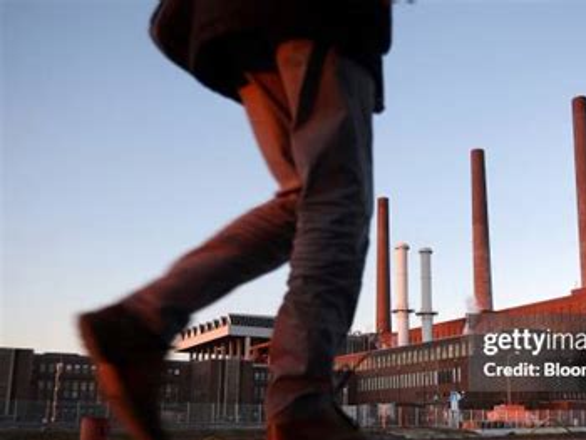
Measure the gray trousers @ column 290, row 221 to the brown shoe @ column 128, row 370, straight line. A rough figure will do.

about 43 cm

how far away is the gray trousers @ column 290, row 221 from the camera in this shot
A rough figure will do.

about 219 cm

